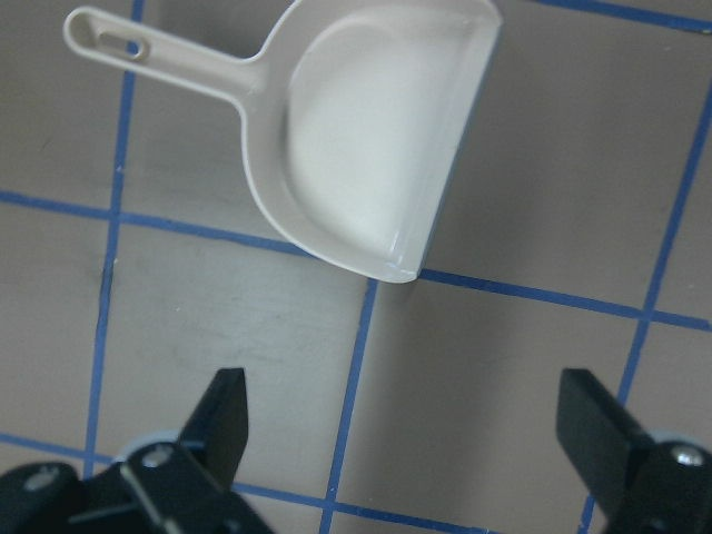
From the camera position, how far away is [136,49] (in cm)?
42.5

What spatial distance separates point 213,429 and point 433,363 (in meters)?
0.368

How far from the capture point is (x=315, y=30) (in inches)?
16.46

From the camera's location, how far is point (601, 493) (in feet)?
0.388

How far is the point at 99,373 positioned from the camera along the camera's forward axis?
488 millimetres

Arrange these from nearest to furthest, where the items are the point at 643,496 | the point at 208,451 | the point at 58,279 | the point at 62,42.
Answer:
1. the point at 643,496
2. the point at 208,451
3. the point at 62,42
4. the point at 58,279

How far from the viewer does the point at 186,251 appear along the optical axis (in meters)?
0.463

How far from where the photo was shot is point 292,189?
0.447 m

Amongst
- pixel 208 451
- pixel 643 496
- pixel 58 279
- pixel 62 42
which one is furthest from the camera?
pixel 58 279

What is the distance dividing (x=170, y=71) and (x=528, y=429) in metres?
0.435

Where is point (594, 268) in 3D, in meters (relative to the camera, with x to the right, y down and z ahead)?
(0.195, 0.003, 0.442)

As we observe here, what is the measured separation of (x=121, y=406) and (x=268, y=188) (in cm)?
25.2

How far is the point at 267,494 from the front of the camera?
49.8 centimetres

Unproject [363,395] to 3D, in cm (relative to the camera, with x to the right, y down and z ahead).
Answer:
(-0.2, 11.9, 47.5)

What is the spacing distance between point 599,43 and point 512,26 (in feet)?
0.229

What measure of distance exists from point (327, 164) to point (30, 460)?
1.356ft

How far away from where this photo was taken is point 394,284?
45.5cm

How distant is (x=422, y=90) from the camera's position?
0.424 metres

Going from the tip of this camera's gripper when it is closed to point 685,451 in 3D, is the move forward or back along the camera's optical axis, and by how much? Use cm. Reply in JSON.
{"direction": "back", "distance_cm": 6.1}

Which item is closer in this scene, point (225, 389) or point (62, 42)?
point (225, 389)

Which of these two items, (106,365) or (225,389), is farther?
(106,365)

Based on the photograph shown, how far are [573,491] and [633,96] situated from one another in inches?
13.75

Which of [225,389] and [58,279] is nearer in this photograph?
[225,389]

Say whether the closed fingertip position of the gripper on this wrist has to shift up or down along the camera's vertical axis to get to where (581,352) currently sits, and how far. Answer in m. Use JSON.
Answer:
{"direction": "down", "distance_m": 0.038}

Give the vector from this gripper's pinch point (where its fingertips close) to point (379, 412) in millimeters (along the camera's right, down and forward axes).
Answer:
(2, 96, 317)

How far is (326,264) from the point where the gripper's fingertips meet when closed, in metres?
0.303

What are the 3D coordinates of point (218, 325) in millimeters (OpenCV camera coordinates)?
(-133, 55, 472)
